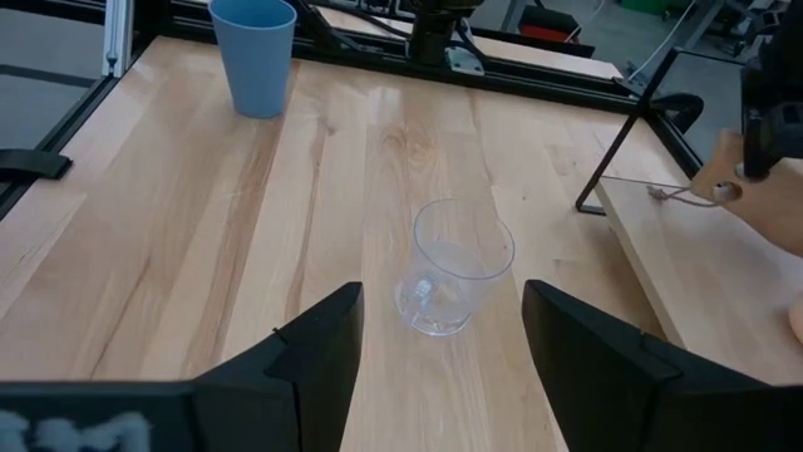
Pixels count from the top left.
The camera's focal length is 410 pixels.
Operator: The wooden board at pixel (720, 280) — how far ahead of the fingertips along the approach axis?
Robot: 22.1 centimeters
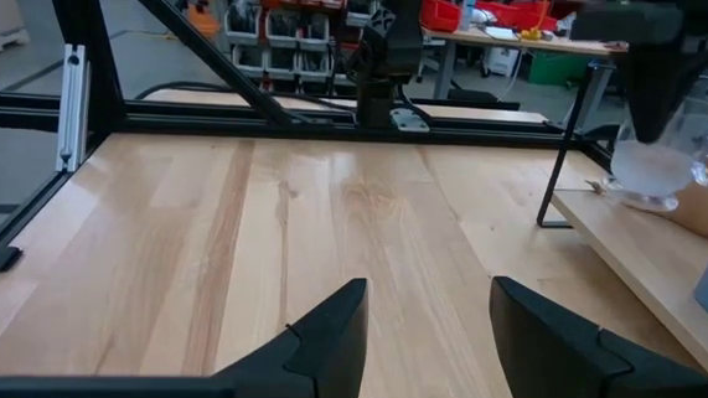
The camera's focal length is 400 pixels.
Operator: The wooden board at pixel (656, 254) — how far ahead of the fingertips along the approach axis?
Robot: 23.9 centimeters
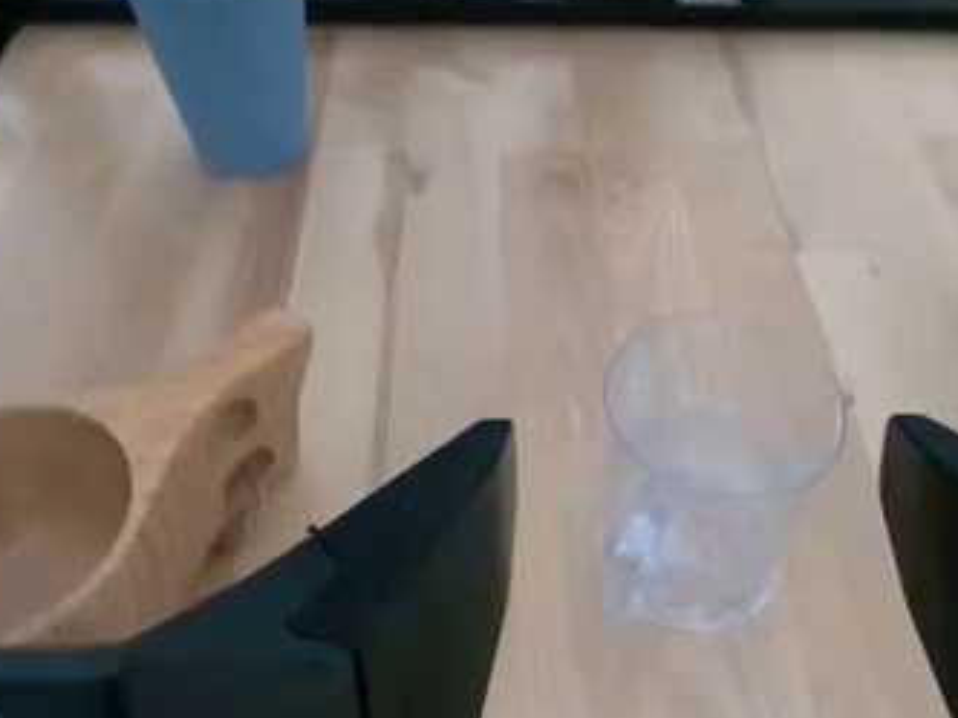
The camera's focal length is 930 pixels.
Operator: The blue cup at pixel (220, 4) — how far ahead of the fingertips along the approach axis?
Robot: 30.6 centimeters
